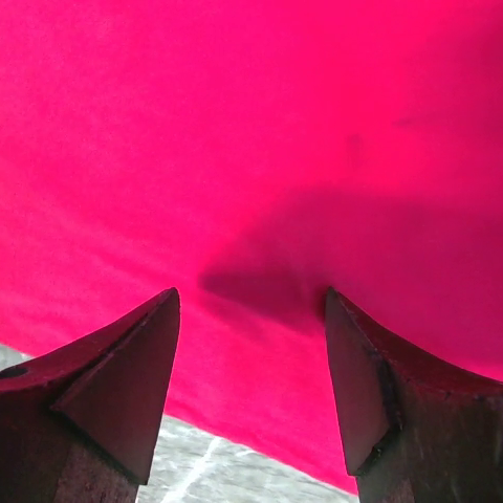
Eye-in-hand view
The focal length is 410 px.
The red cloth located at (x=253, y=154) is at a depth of 13.2 cm.
